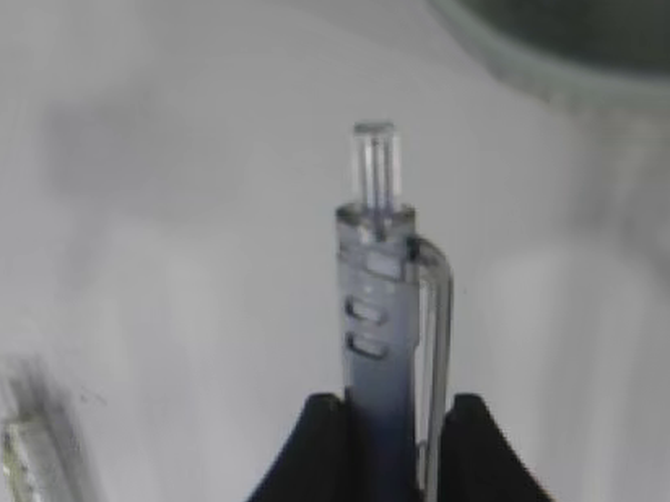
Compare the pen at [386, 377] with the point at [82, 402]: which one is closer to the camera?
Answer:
pen at [386, 377]
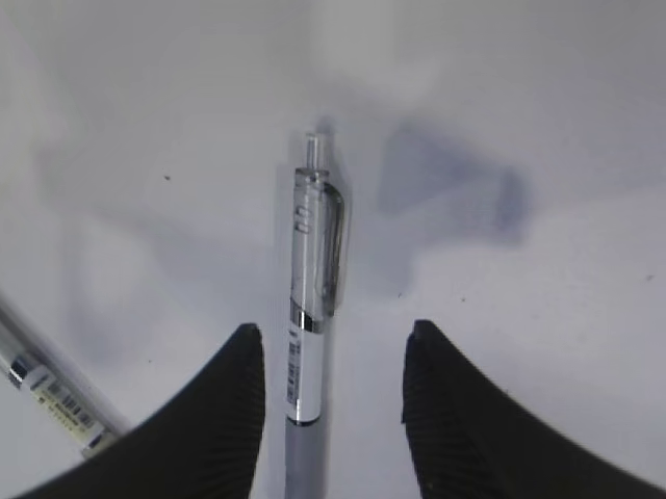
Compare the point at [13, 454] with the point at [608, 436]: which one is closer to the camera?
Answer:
point at [608, 436]
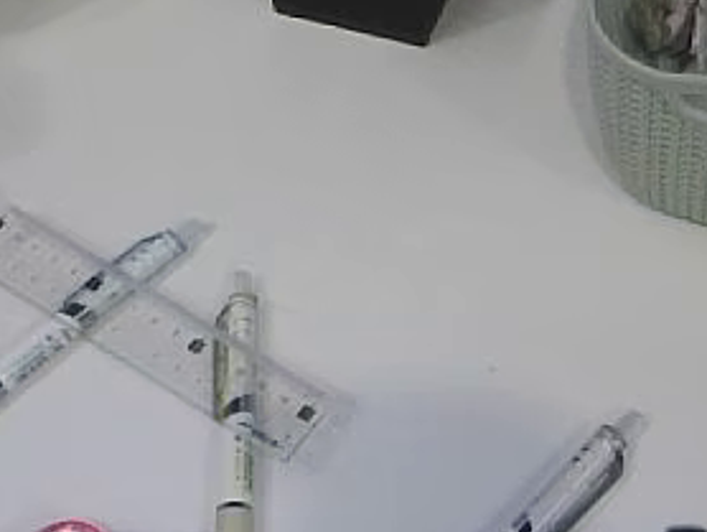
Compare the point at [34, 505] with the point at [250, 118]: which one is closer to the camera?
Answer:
point at [34, 505]
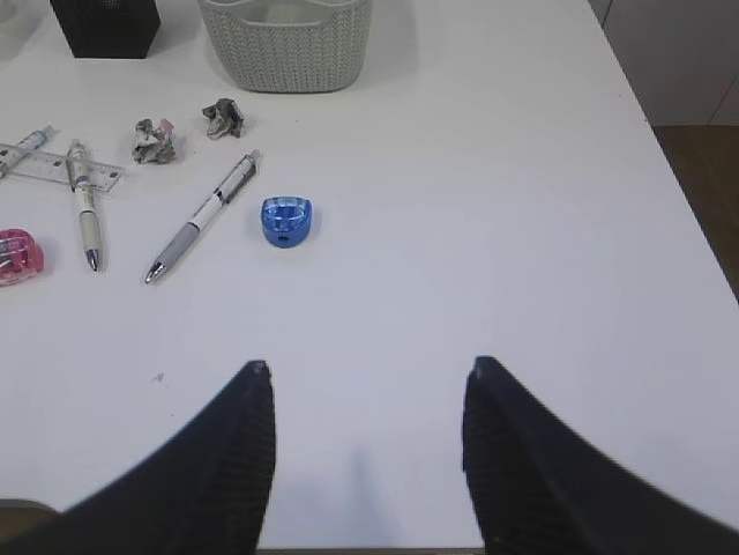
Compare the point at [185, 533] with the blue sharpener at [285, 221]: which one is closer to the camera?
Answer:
point at [185, 533]
